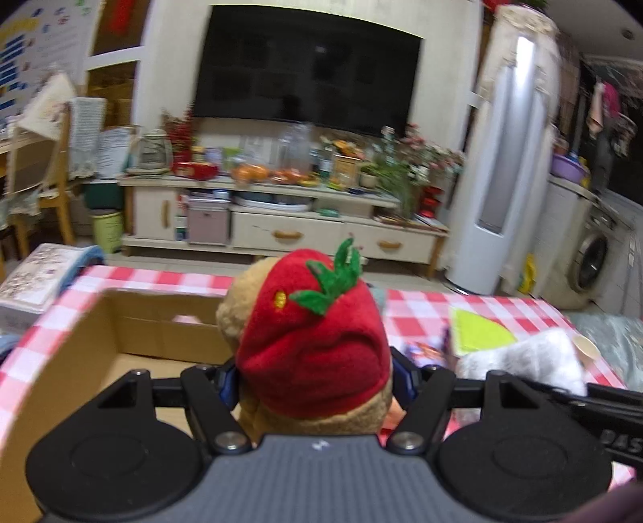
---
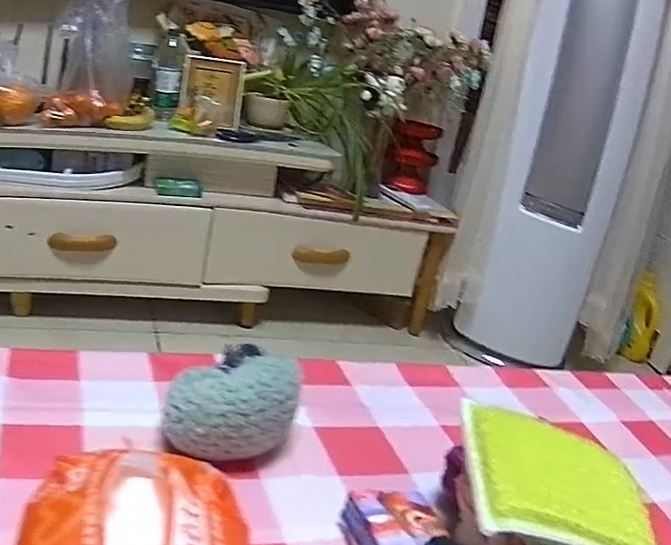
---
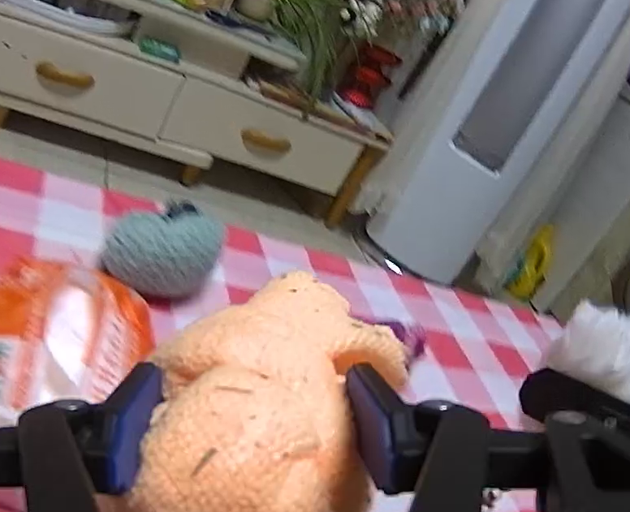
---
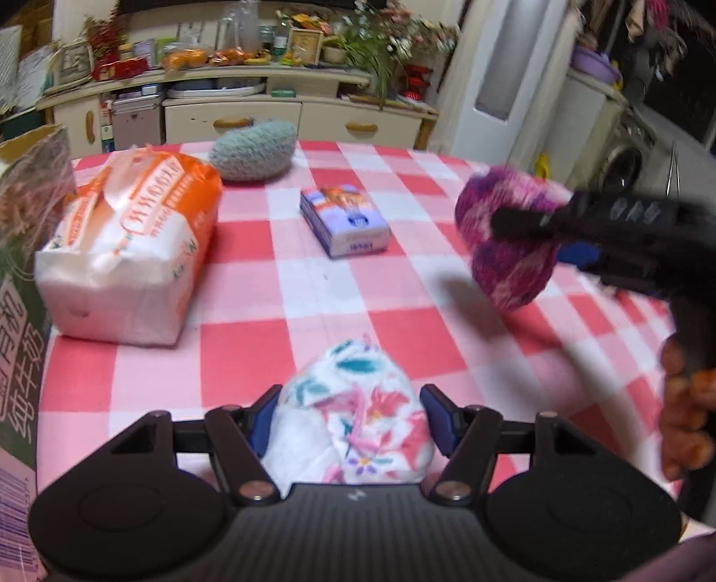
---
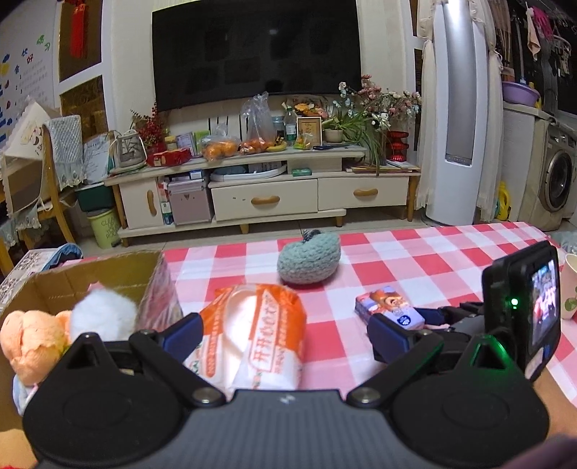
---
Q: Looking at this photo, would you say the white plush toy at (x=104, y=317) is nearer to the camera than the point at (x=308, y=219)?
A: Yep
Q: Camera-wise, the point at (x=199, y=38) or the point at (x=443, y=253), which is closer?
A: The point at (x=443, y=253)
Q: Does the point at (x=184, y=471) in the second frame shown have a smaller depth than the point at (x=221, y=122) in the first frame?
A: Yep
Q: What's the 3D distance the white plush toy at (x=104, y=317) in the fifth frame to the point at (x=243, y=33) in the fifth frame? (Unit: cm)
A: 151 centimeters
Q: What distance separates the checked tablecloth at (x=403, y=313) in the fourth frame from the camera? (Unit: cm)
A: 22 centimeters
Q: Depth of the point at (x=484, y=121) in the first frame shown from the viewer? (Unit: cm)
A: 120 centimeters
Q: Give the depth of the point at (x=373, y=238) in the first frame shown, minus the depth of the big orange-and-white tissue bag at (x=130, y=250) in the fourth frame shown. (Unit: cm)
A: 133 centimeters
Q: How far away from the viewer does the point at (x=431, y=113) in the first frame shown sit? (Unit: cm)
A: 142 centimeters
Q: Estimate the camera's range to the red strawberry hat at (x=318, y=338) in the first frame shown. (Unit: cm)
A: 9 centimeters
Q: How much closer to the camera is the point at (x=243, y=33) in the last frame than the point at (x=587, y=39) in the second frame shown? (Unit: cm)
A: 34 centimeters
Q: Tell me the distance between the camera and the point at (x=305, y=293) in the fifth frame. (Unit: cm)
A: 34 centimeters
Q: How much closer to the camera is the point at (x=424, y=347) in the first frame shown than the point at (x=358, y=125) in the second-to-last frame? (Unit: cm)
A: 78 centimeters
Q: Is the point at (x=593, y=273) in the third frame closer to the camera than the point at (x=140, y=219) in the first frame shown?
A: Nope
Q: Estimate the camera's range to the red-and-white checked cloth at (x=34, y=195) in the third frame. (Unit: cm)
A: 44 centimeters
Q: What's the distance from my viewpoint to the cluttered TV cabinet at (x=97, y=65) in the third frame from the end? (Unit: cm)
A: 122 centimeters
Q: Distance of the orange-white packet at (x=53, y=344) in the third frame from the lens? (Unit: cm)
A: 24 centimeters
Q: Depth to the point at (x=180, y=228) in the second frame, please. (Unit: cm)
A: 133 centimeters
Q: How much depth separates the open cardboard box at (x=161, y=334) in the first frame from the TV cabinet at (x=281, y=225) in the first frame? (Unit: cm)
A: 103 centimeters
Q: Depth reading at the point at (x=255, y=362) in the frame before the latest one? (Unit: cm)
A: 17 centimeters
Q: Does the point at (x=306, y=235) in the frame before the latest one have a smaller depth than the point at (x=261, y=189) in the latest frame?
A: Yep
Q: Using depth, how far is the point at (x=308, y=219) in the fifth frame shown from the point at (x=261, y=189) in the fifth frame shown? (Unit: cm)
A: 35 centimeters
